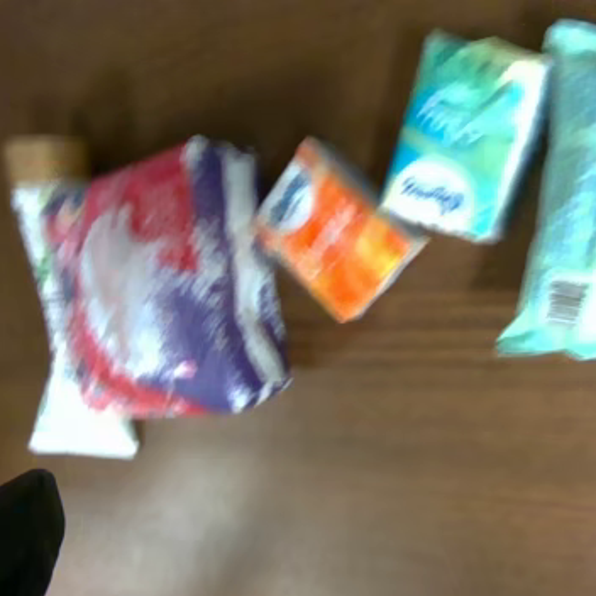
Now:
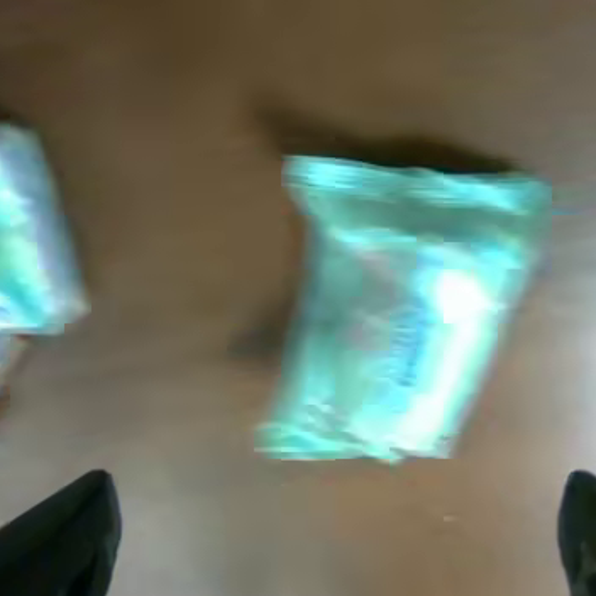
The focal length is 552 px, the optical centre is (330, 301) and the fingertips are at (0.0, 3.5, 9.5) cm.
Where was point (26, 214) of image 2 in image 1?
[530, 126]
